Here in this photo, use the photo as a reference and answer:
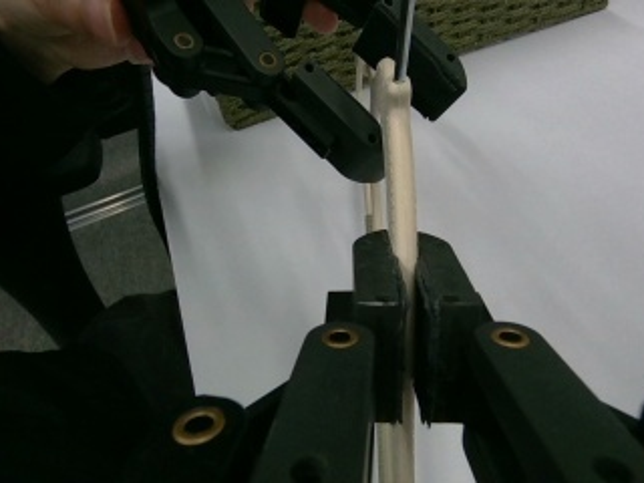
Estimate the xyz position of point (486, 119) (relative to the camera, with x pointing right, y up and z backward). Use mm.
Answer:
(123, 91, -318)

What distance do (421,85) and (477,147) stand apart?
16.7cm

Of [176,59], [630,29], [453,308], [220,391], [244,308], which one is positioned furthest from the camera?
[630,29]

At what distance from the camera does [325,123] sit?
0.411 ft

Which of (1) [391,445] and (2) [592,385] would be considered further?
(2) [592,385]

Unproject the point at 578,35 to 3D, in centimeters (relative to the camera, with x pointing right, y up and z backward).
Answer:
(23.0, 18.5, -37.1)

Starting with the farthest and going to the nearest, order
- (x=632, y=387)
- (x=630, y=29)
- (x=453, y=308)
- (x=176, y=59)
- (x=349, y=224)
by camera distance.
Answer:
(x=630, y=29) > (x=349, y=224) > (x=632, y=387) > (x=176, y=59) > (x=453, y=308)

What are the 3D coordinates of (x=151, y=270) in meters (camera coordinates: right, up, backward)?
(-0.435, -0.076, -1.170)

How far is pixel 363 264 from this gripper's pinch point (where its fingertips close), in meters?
0.020

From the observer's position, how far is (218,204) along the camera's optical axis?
0.311 metres

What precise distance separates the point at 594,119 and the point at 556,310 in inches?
6.61

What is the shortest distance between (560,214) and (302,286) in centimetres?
15.8

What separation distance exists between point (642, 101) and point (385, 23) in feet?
0.869

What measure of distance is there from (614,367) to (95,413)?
31.7 cm

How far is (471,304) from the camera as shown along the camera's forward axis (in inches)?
2.96

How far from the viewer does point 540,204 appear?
0.842ft

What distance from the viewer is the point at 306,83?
121mm

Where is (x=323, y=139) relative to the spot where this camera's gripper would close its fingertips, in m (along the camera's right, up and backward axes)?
(-0.018, 0.036, -0.015)

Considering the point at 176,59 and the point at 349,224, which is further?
the point at 349,224

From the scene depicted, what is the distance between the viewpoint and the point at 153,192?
33.3 cm

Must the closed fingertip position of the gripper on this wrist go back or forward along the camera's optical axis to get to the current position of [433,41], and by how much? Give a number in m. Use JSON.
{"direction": "forward", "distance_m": 0.031}

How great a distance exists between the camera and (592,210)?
0.808 feet

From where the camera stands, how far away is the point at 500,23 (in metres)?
0.368

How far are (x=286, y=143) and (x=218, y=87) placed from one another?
0.216 m

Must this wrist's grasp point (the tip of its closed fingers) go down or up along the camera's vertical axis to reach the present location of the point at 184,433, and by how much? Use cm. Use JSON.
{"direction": "down", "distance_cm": 1.8}

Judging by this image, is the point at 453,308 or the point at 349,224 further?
the point at 349,224

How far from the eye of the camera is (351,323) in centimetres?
7.6
